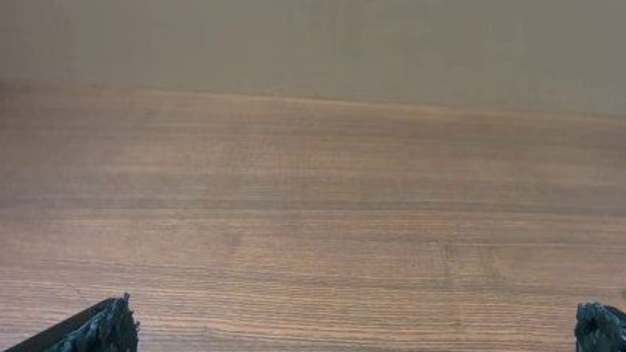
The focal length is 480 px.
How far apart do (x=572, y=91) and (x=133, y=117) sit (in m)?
0.553

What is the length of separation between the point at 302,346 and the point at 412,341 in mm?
70

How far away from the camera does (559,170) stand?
0.480 metres

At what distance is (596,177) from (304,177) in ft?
1.005

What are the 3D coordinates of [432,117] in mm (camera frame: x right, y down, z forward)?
(152, -74, 584)

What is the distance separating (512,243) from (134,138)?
1.306 ft

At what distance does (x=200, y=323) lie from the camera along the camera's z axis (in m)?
0.317

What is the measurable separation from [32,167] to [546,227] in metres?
0.480

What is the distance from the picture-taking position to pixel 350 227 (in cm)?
39.9

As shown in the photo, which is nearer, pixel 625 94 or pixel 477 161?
pixel 477 161

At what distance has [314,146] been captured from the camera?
0.518 meters

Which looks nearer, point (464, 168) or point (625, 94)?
point (464, 168)

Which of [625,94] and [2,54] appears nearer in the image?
[625,94]

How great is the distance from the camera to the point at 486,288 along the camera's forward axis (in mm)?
338

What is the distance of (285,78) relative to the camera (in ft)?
2.038

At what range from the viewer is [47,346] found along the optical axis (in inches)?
3.03

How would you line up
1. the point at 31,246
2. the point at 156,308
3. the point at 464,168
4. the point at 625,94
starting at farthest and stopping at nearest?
the point at 625,94 → the point at 464,168 → the point at 31,246 → the point at 156,308

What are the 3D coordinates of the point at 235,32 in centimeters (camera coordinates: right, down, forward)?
(-9.4, -17.8, 59.6)

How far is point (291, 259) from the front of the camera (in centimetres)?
36.7

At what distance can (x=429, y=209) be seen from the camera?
421mm

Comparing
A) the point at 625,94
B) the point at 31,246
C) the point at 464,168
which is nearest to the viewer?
the point at 31,246

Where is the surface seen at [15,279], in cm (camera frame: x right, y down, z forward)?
(-20.4, 7.1, 35.2)

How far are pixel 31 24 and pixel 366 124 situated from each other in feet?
1.422
